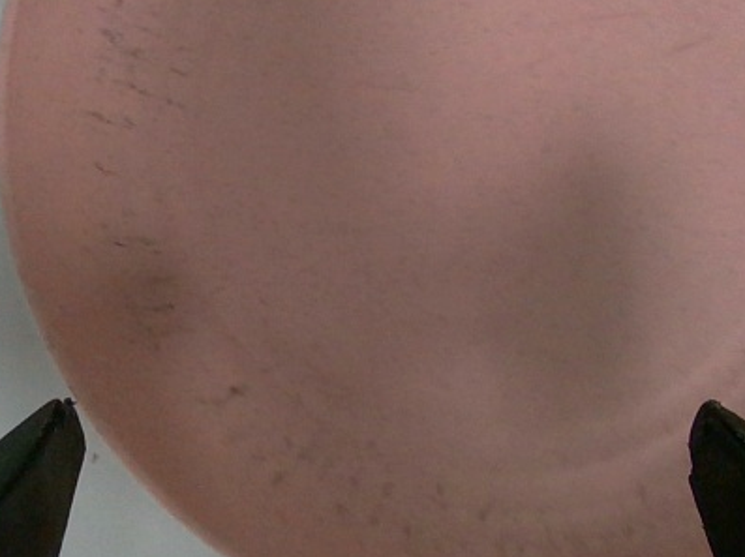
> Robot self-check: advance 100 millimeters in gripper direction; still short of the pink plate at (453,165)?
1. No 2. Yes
1
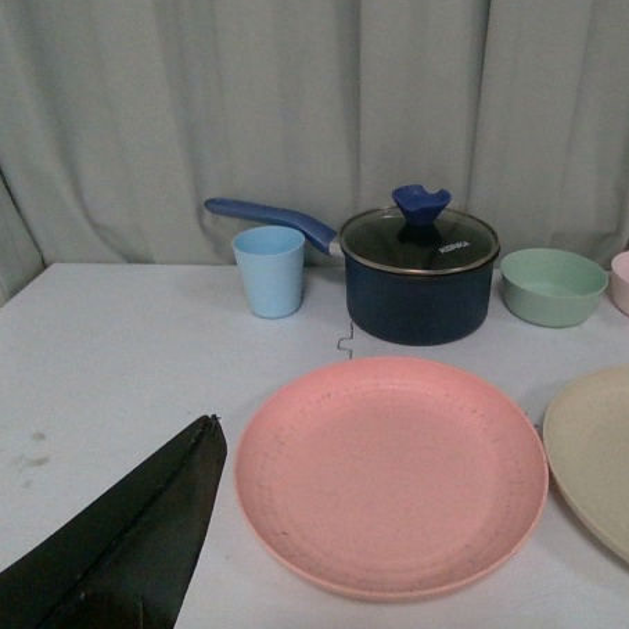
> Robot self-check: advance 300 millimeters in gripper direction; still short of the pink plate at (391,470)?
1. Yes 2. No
2
